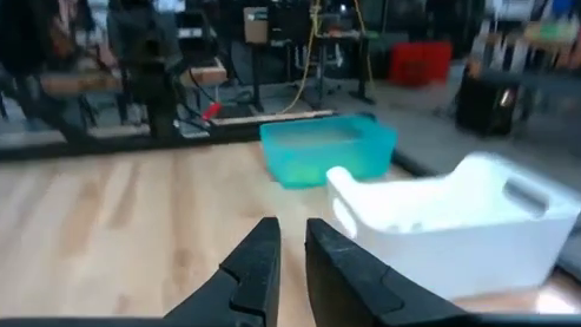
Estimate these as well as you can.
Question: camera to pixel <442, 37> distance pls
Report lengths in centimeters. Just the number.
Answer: 475.3

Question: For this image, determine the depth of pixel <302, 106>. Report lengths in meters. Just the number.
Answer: 4.457

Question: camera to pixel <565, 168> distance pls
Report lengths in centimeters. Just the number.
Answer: 276.2

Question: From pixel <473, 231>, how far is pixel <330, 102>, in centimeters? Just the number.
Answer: 428.9

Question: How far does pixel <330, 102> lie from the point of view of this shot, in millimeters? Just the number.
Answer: 4515

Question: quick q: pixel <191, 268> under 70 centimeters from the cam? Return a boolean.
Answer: true

